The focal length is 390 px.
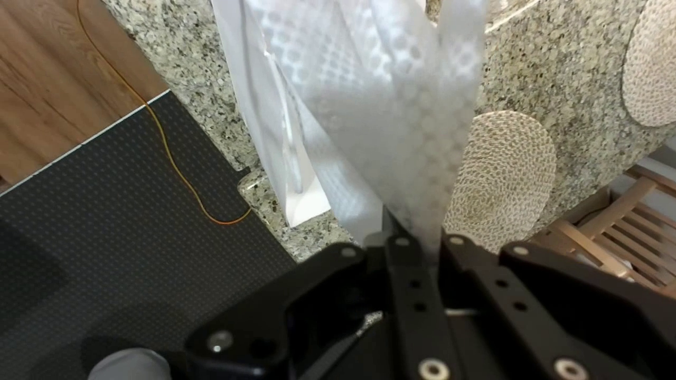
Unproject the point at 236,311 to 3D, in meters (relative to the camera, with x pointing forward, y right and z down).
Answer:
(0.095, -0.025, 0.029)

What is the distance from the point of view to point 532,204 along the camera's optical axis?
77.5 cm

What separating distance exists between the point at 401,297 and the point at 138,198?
4.937 feet

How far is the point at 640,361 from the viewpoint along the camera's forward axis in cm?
9.2

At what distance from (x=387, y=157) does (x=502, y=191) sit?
64.9 cm

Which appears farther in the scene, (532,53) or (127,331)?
(127,331)

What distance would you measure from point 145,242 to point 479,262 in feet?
5.20

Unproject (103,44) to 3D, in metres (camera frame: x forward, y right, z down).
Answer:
(1.157, -0.707, -0.438)

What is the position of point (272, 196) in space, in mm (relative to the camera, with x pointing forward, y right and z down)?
(562, -98, 9)

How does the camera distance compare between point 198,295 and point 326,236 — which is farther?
point 198,295

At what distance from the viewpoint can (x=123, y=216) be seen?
1.41 metres

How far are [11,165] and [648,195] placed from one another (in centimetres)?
205.9

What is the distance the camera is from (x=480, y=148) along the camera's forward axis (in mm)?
661

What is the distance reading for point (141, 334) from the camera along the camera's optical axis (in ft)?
5.44

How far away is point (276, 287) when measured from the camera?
0.10 meters

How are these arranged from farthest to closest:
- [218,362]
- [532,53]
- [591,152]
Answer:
1. [591,152]
2. [532,53]
3. [218,362]

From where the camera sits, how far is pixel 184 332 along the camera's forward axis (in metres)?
1.73

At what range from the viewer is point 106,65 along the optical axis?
3.883 ft

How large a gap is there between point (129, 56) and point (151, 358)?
1216 millimetres

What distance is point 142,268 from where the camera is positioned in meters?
1.52

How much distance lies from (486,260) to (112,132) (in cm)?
142.5

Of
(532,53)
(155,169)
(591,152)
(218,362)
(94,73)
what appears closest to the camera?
(218,362)

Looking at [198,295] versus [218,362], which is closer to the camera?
[218,362]
